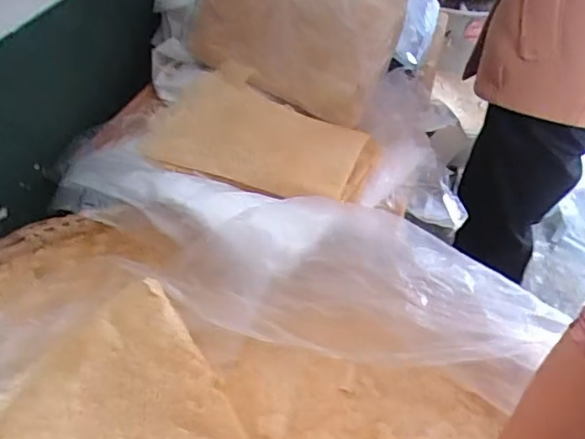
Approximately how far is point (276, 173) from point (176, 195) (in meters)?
0.14

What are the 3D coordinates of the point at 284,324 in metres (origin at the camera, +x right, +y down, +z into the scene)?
(-0.008, 0.102, 0.540)

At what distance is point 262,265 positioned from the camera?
1.883 ft

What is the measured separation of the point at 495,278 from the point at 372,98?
38.5cm

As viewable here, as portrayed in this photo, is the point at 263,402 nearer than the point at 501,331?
No

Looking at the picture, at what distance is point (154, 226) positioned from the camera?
2.123 feet

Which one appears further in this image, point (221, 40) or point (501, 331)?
point (221, 40)

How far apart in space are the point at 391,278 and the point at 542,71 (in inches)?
20.31

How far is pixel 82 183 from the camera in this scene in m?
0.66

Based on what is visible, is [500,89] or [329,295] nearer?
[329,295]

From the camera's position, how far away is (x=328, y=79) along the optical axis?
0.84 metres

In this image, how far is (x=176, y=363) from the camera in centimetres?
52.7

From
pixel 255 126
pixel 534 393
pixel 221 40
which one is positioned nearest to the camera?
pixel 534 393

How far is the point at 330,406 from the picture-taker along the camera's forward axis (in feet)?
1.84

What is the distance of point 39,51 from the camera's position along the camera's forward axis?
0.71 m

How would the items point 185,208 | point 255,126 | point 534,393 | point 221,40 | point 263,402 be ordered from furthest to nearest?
point 221,40
point 255,126
point 185,208
point 263,402
point 534,393

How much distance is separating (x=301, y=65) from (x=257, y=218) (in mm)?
345

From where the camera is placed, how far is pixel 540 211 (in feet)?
3.32

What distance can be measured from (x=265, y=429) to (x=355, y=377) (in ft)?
0.36

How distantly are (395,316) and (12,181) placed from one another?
0.51m

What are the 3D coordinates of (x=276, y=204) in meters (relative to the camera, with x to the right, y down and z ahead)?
(-0.018, -0.016, 0.605)

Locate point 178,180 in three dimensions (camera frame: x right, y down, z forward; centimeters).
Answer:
(-13.7, -4.7, 66.8)

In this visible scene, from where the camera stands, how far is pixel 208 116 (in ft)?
2.57
